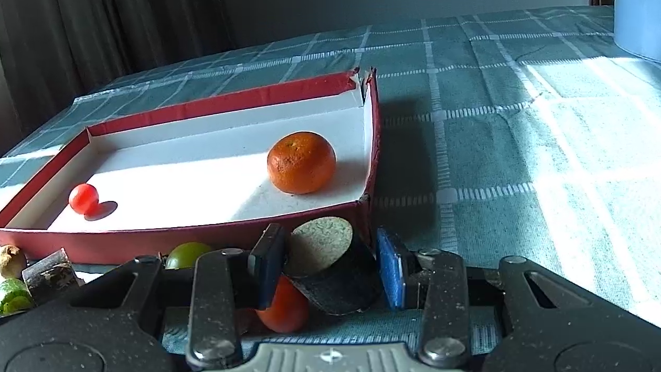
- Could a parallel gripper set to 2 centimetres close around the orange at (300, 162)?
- No
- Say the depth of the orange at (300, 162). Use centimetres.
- 24.6 centimetres
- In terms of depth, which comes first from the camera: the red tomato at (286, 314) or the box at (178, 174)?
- The red tomato
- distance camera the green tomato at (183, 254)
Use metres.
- 0.178 metres
